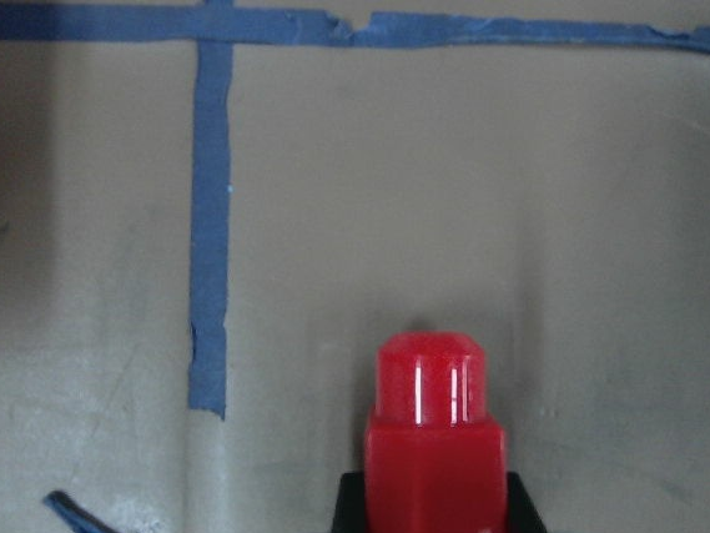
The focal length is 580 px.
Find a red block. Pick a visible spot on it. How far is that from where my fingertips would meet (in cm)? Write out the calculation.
Where the fingertips would meet: pixel (429, 508), depth ≈ 16.0 cm
Red block: pixel (436, 462), depth ≈ 12.7 cm
Ahead = object depth - fingertip depth = 12.7 - 16.0 = -3.3 cm
Right of the fingertips ≈ -0.1 cm
Down from the fingertips ≈ -2.2 cm
Straight-line distance = sqrt(ahead^2 + right^2 + down^2) = sqrt((-3.3)^2 + (-0.1)^2 + (-2.2)^2) = 4.0 cm
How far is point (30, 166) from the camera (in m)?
0.156
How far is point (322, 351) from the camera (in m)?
0.160
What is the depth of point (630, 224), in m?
0.162
